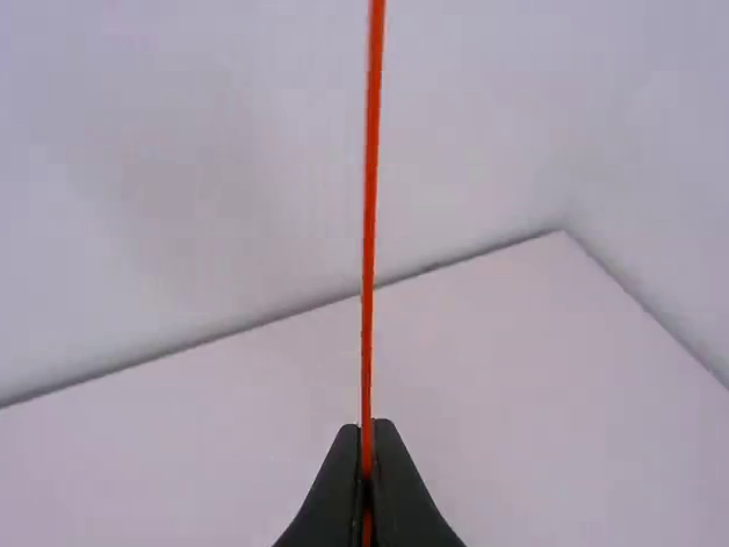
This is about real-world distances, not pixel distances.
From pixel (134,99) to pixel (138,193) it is 7.0cm.
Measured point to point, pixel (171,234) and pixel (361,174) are 16.9cm apart.
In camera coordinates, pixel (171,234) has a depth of 35.9cm.
